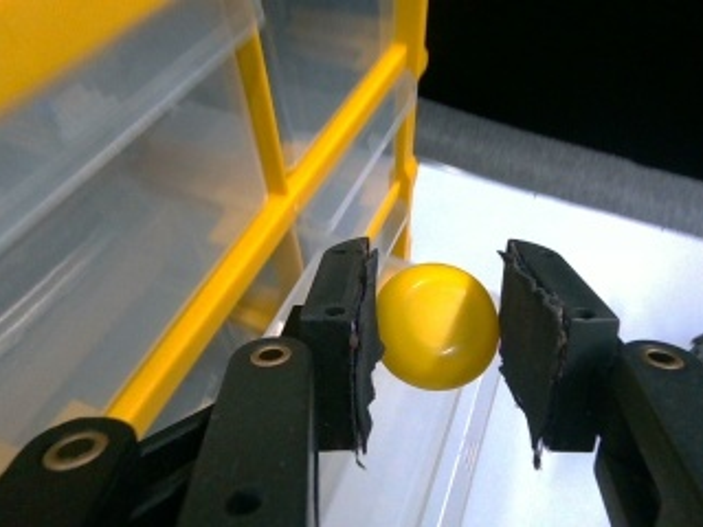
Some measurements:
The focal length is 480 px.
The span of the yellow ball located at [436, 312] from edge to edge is 0.9 inches.
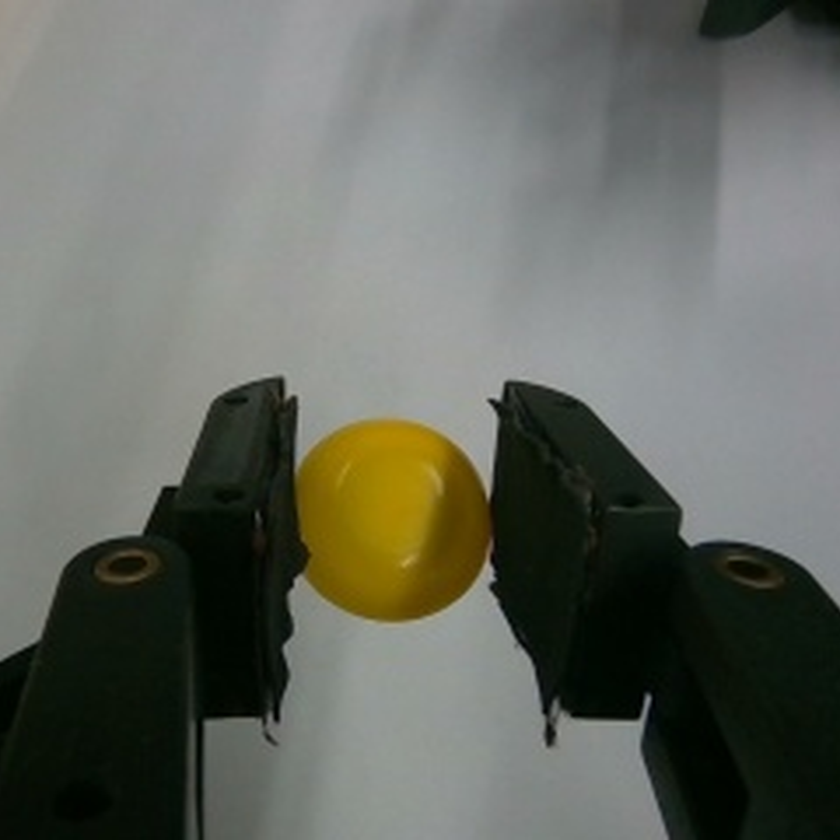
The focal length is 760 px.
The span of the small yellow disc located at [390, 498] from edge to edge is 0.9 inches.
